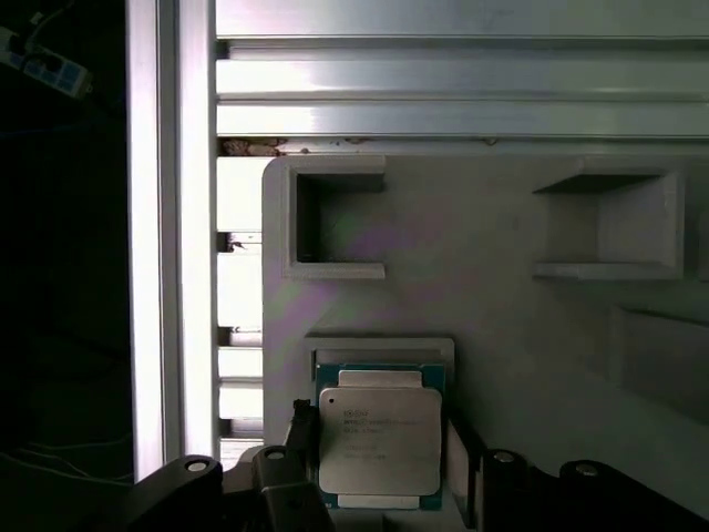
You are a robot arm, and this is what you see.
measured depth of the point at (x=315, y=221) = 170 millimetres
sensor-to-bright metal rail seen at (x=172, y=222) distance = 186 millimetres
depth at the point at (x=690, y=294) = 175 millimetres
